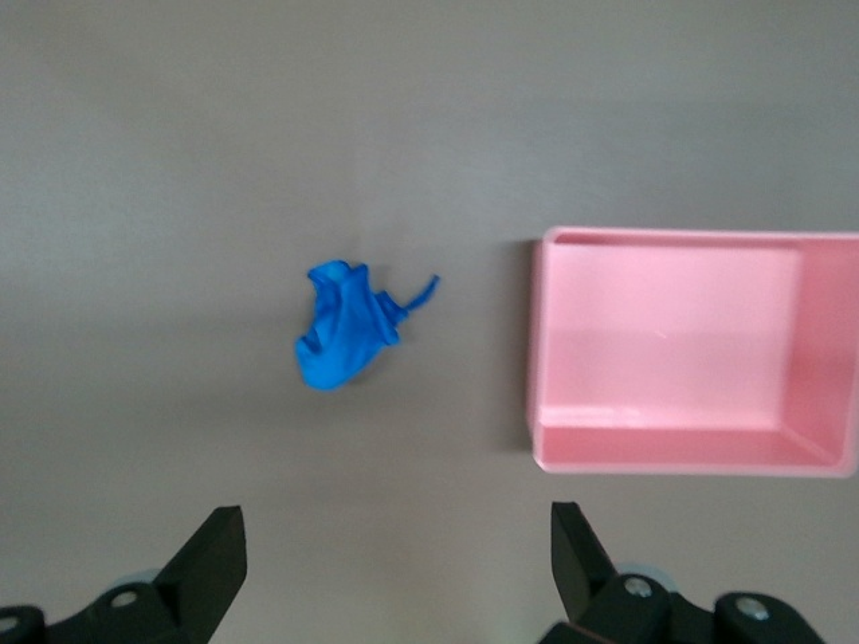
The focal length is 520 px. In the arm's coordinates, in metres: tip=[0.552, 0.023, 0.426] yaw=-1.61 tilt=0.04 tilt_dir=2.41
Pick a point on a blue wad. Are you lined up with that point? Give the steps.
Blue wad: pixel (344, 344)
Going straight down, the gripper lands at: (428, 321)
Offset right in the picture ≈ -0.091 m
Offset up in the picture ≈ -0.020 m
Picture right, in the arm's axes = (cos(yaw), sin(yaw)) = (cos(-1.61), sin(-1.61)) = (-0.039, -0.999)
Picture up, in the arm's axes = (-sin(yaw), cos(yaw)) = (0.999, -0.039)
Move = offset right × picture right + offset up × picture up = -0.091 × (-0.039, -0.999) + (-0.020) × (0.999, -0.039) = (-0.016, 0.092) m
Target = tip + move = (0.552, 0.023) + (-0.016, 0.092) = (0.536, 0.115) m
Distance to move = √((-0.016)² + 0.092²) = 0.093 m
Lined up (within 0.02 m)? 0.093 ≥ 0.02, so no
